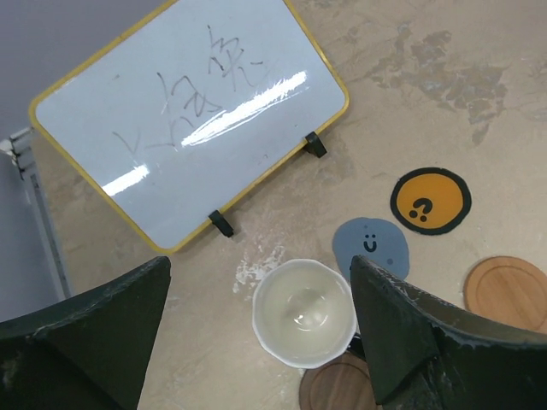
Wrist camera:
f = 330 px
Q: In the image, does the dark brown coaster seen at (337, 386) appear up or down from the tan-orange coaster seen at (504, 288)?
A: down
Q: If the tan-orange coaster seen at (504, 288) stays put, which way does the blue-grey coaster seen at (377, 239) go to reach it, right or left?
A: right
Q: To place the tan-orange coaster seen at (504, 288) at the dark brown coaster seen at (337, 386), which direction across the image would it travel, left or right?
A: left
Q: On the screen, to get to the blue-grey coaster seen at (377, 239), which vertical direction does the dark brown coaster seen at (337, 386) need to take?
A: up
